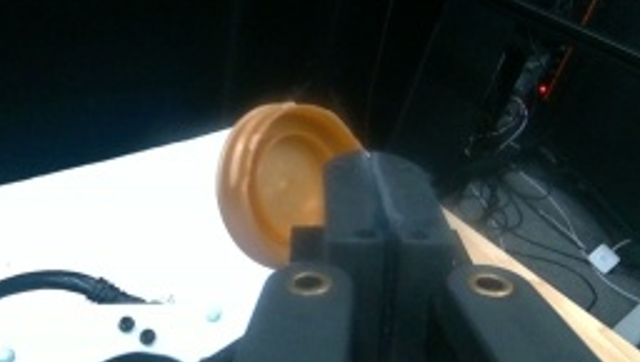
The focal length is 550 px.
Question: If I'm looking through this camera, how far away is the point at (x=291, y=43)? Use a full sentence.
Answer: The picture puts the point at (x=291, y=43) at a depth of 133 cm.

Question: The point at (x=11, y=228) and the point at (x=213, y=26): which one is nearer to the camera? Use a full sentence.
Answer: Of the point at (x=11, y=228) and the point at (x=213, y=26), the lower depth value goes to the point at (x=11, y=228).

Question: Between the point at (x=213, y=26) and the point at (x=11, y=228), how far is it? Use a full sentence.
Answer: The point at (x=213, y=26) lies at a distance from the point at (x=11, y=228) of about 82 cm.

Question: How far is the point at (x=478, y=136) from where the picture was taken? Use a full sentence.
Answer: The distance from the camera to the point at (x=478, y=136) is 178 cm.

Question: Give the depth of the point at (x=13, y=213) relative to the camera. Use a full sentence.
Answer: In camera coordinates, the point at (x=13, y=213) has a depth of 43 cm.

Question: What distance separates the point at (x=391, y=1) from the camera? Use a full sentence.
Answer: Looking through the camera, the point at (x=391, y=1) is about 130 cm away.

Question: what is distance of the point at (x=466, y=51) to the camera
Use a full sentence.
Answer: Looking through the camera, the point at (x=466, y=51) is about 141 cm away.

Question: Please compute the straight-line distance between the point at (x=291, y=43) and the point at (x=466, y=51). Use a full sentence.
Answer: The vector from the point at (x=291, y=43) to the point at (x=466, y=51) has a length of 46 cm.

